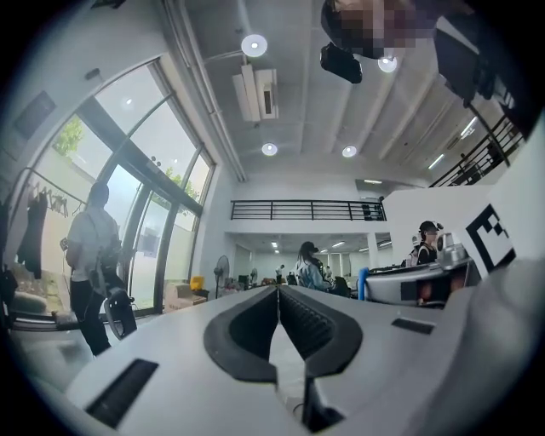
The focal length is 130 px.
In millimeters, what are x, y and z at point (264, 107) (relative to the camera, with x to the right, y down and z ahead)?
(-291, -3023, 2793)

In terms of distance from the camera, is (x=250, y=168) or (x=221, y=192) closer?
(x=221, y=192)

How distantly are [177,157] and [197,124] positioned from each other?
1.082m

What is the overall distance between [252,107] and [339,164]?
4104 mm

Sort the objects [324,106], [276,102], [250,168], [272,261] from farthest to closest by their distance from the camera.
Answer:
[272,261] → [250,168] → [324,106] → [276,102]

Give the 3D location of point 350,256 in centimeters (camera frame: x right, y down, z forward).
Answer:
(437.3, 214.5, 670.9)

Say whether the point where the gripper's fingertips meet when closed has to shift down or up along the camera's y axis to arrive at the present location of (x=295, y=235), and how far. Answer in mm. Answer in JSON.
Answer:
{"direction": "down", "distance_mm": 478}

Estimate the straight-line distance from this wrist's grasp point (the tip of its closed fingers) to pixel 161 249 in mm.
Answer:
2971

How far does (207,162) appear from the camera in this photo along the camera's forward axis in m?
3.594

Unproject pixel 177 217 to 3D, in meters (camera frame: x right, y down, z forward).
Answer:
(-2.249, -0.056, 2.541)

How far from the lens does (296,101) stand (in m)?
3.145

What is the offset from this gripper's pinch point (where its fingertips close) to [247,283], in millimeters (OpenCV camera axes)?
(-1245, 2794, 5175)

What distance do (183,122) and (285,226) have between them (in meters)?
4.098

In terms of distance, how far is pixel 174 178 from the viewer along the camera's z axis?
236.6 cm

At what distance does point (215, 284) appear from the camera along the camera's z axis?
3359 millimetres

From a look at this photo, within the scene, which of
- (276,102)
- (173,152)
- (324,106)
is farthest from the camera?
(324,106)

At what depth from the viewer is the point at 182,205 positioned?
105.16 inches

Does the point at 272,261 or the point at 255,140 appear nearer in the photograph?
the point at 255,140

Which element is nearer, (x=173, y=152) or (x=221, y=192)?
(x=173, y=152)

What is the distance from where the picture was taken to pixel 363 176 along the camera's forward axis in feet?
15.605

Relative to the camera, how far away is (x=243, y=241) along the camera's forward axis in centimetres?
577.0

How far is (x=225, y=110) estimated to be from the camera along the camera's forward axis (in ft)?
10.666

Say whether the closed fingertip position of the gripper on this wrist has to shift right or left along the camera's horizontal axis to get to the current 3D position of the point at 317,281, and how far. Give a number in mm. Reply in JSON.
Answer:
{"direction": "right", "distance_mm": 508}

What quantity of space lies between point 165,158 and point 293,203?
12.713ft

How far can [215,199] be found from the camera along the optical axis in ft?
11.637

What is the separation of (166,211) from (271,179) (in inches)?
147.84

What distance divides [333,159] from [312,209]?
9.124ft
